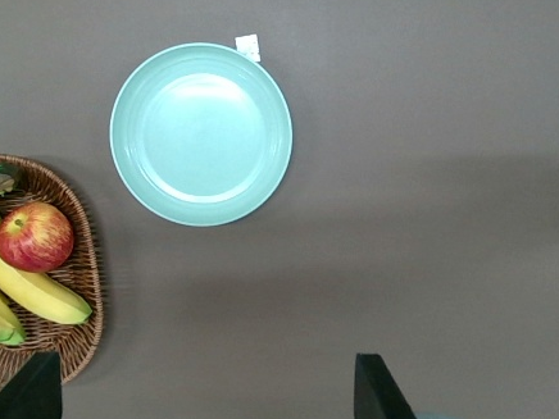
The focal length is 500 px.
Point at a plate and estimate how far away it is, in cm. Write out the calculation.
Location: (201, 119)
Edges: (201, 42), (201, 224)
Apparent size = 224 - 42 = 182 px
Real size ≈ 19.8 cm
Depth = focal length × real size / apparent size = 500 × 19.8 / 182 = 54.4 cm
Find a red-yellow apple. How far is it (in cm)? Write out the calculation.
Location: (36, 235)
Edges: (9, 213), (61, 264)
Apparent size = √((61 - 9)² + (264 - 213)²) = 73 px
Real size ≈ 7.7 cm
Depth = focal length × real size / apparent size = 500 × 7.7 / 73 = 52.7 cm
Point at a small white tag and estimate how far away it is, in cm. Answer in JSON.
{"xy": [246, 45], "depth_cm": 54.8}
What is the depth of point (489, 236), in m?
0.560
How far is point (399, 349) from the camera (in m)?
0.578
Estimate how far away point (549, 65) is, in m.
0.537
